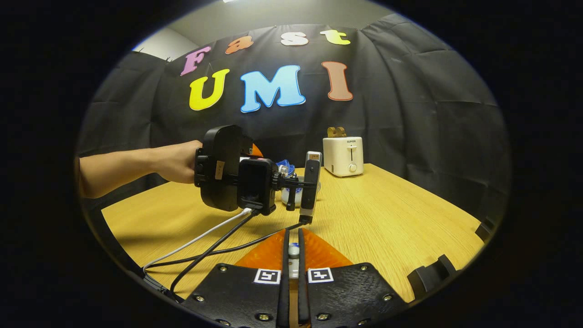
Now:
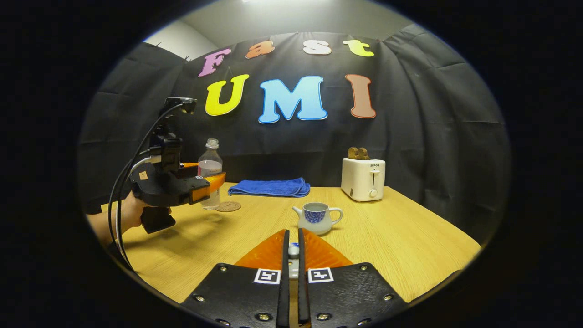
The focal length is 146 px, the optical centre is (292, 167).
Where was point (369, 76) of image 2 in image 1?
[345, 62]
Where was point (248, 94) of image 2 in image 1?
[230, 87]
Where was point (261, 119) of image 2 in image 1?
[243, 109]
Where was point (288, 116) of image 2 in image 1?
[268, 104]
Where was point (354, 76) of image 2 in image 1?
[330, 63]
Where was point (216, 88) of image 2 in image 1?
[198, 84]
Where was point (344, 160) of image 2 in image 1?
[324, 140]
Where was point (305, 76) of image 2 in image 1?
[283, 66]
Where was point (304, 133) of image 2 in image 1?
[284, 118]
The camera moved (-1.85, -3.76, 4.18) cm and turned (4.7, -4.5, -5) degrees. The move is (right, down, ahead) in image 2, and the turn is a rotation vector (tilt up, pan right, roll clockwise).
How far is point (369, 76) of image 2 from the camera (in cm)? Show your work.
Same point in image 1: (345, 62)
Lens distortion: too large to triangulate
Estimated depth ≈ 60.5 cm
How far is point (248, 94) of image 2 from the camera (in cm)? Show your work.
Same point in image 1: (230, 87)
Lens distortion: too large to triangulate
Estimated depth ≈ 68.9 cm
